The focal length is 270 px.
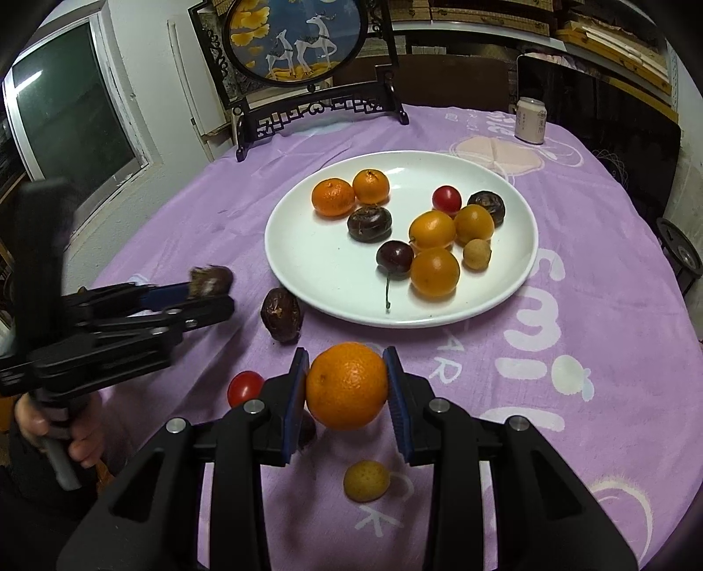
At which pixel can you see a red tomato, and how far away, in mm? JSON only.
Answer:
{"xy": [244, 388], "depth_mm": 158}

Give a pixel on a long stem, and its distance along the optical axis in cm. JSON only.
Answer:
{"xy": [394, 259], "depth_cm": 20.5}

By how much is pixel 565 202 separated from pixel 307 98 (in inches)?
21.50

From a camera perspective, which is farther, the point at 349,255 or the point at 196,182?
the point at 196,182

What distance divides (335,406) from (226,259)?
237 millimetres

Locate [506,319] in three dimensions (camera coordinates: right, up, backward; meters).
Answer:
(0.121, -0.025, -0.181)

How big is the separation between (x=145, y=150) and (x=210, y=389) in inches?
57.00

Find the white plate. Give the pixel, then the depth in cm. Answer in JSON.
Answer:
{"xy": [308, 272], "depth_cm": 23.5}

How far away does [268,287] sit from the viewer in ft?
0.80

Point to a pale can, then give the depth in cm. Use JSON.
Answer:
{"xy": [532, 120], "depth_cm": 34.9}

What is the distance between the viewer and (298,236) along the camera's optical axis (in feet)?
0.88

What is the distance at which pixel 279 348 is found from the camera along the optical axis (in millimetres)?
202

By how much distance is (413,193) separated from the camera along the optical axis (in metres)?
0.29

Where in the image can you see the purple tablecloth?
(593, 246)

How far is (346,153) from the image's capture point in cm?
41.5

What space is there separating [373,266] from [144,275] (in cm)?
31.3

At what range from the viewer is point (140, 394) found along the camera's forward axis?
182 millimetres

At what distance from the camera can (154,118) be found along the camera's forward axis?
35.02 inches

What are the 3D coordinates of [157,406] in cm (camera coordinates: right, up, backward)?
(-16.4, -10.3, -17.3)

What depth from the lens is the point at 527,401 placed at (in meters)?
0.14

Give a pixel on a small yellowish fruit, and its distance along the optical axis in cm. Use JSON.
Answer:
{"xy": [366, 481], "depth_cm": 11.6}
